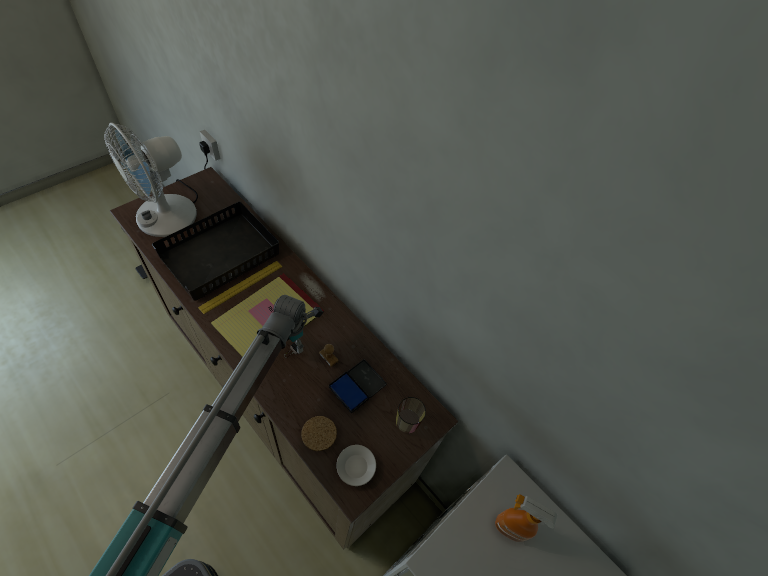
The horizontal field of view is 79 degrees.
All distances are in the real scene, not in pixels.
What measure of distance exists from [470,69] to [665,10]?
290mm

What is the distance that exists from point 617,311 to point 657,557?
65.3 cm

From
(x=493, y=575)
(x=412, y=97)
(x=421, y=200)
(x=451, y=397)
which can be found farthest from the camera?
(x=451, y=397)

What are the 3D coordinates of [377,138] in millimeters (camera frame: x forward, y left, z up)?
(1015, 14, 323)

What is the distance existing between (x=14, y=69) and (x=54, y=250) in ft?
3.00

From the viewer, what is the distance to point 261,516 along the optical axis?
6.316 feet

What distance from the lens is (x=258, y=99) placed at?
1337mm

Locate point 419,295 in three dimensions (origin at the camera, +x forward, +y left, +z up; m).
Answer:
(1.225, -0.093, -0.020)

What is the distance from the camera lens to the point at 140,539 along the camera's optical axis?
908mm

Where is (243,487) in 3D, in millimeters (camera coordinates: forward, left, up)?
(1981, 593, -842)

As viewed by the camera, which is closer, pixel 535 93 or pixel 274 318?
pixel 535 93

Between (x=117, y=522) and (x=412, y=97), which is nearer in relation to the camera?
(x=412, y=97)

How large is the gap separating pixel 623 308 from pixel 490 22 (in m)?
0.48

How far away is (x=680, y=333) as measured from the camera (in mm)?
703

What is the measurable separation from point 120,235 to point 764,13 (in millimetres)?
2903

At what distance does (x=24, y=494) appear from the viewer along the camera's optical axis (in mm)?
1885

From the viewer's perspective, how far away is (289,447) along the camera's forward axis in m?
1.52

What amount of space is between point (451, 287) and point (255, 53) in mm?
790

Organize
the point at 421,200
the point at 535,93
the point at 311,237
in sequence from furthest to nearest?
the point at 311,237 > the point at 421,200 > the point at 535,93

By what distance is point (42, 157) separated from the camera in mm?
2696

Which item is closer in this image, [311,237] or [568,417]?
[568,417]

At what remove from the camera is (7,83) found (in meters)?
2.35

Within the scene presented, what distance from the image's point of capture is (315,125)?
1.18 m
